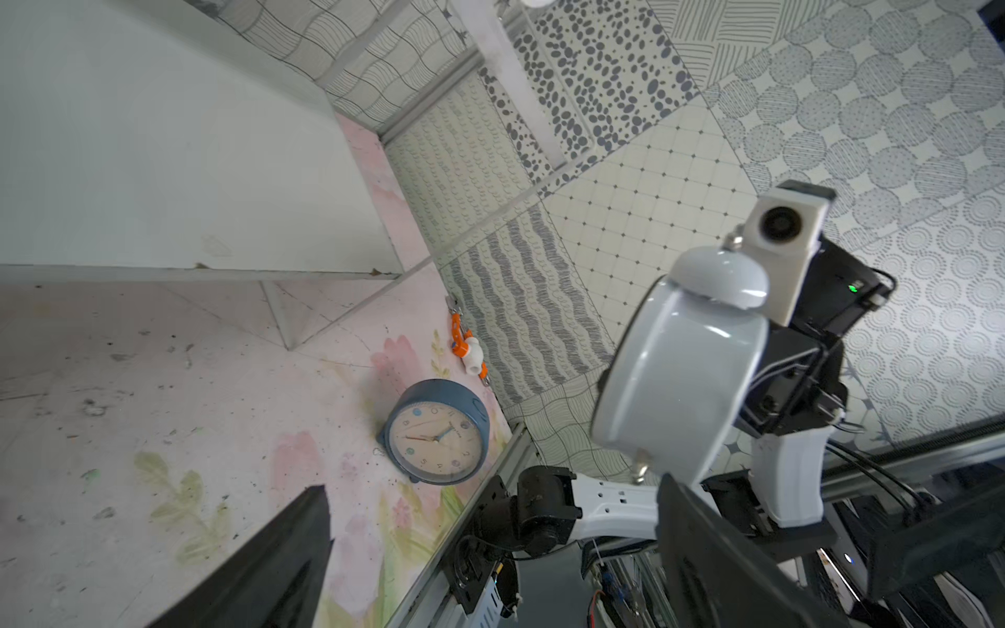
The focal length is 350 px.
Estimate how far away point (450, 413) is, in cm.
40.8
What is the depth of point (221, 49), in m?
0.25
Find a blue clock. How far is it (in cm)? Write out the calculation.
Location: (434, 435)
Opposite edges: (410, 478), (469, 389)
Apparent size = √((469 - 410)² + (478 - 389)²) = 107 px
Physical size ≈ 13.5 cm
Depth = focal length × physical size / apparent size = 350 × 13.5 / 107 = 44.2 cm
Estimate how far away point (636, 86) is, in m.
0.68
